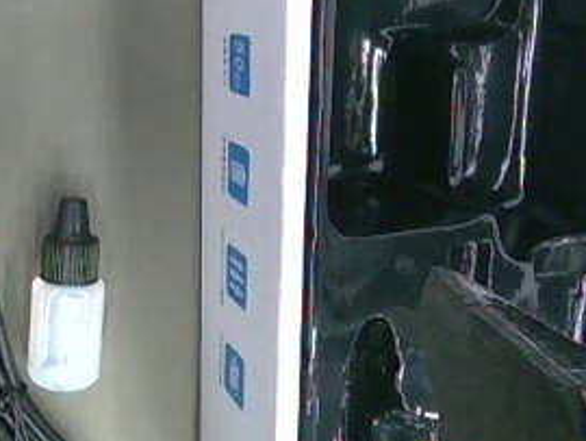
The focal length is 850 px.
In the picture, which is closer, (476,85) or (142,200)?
(142,200)

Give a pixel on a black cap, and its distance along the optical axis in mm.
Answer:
(70, 257), 228 mm

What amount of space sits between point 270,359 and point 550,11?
0.144 m

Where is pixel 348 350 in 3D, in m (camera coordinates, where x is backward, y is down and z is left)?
(-0.232, 0.035, -0.014)

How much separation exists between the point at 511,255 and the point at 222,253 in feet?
0.275

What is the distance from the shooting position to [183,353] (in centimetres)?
27.0

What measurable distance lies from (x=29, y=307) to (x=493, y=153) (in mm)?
153

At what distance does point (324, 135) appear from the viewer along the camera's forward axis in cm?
21.0

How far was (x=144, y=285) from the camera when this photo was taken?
25.7cm

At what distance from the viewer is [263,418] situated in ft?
0.744

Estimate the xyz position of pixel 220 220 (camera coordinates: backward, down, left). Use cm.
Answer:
(-24.3, 0.0, 2.1)

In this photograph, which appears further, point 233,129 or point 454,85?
point 454,85

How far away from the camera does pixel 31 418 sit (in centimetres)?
23.9

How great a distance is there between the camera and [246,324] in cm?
23.2

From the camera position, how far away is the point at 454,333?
136mm

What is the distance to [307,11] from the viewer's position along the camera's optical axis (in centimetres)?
19.2

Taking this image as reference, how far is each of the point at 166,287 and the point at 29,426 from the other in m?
0.058

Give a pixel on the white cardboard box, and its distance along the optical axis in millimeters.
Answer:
[255, 98], 212 millimeters

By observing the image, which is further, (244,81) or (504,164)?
(504,164)

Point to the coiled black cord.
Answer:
[9, 424]
